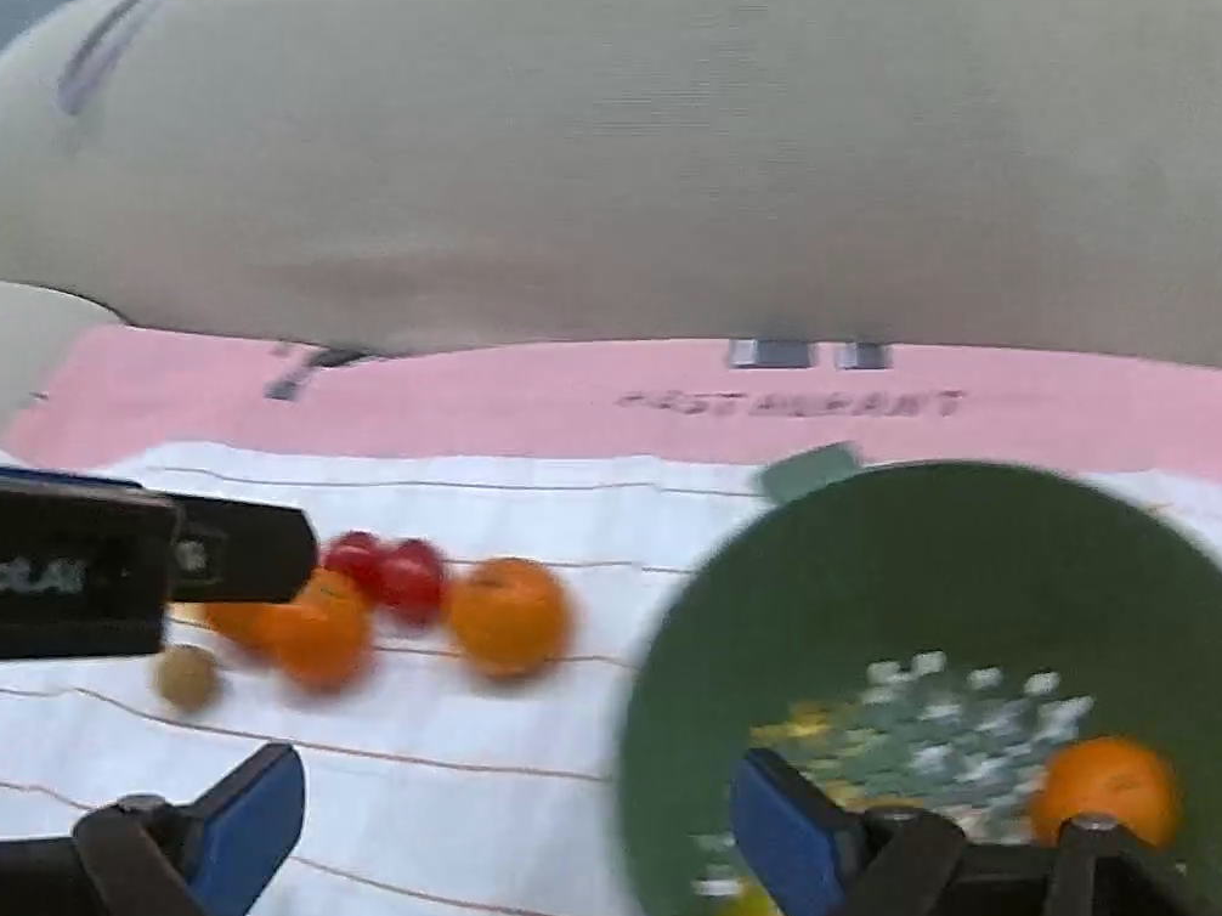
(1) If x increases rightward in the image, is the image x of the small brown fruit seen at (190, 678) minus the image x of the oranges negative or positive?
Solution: negative
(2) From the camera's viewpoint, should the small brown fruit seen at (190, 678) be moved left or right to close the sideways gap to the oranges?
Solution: right
